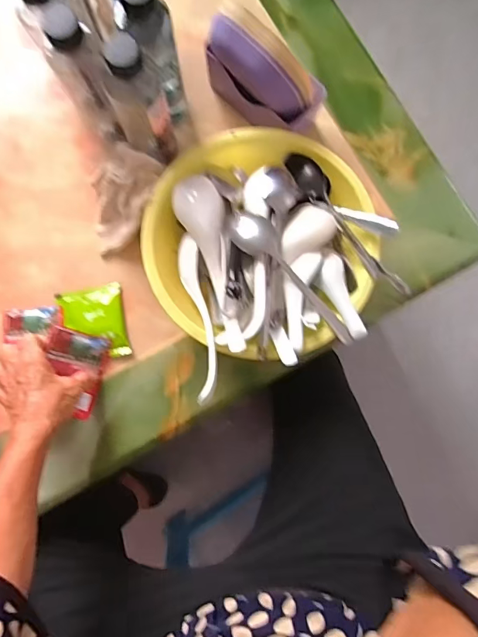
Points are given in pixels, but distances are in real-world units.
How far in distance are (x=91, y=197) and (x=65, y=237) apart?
0.199ft

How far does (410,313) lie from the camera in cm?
102.1

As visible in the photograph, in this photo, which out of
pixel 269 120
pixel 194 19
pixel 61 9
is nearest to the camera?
pixel 61 9

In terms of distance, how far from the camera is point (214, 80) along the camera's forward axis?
1.713 feet

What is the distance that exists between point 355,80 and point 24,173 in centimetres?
44.4

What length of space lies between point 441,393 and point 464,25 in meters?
1.084

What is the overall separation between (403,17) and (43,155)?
1057mm

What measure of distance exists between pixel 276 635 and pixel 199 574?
148 millimetres

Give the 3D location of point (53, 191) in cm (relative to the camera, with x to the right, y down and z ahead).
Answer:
(-23.7, -16.1, 53.4)

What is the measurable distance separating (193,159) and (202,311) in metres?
0.173

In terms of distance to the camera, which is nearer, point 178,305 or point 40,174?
point 178,305

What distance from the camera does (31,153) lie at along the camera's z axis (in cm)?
53.9

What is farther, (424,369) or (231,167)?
(424,369)

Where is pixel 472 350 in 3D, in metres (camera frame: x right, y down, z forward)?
(0.564, 0.079, 1.014)

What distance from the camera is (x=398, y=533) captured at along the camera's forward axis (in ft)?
1.367

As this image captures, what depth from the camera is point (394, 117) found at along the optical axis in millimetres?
545

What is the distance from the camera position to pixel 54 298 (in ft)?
1.685

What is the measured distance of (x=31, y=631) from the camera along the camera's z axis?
0.299 meters

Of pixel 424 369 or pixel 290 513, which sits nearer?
pixel 290 513

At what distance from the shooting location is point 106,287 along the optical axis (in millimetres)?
511

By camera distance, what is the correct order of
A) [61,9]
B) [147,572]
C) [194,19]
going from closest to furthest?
[61,9], [147,572], [194,19]

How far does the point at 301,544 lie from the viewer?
0.432m

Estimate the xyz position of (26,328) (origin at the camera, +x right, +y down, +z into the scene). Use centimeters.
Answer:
(-25.2, 1.1, 49.8)
